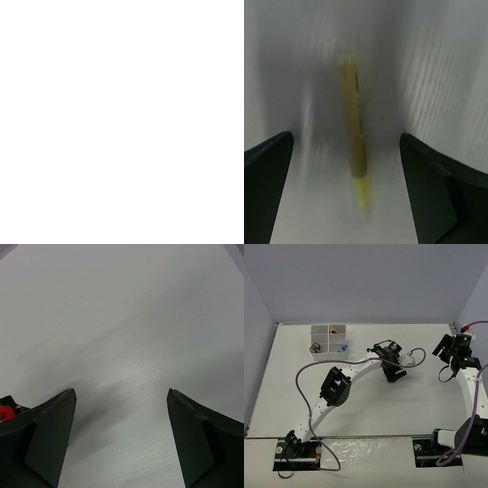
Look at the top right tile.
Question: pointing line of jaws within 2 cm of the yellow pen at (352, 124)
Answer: Yes

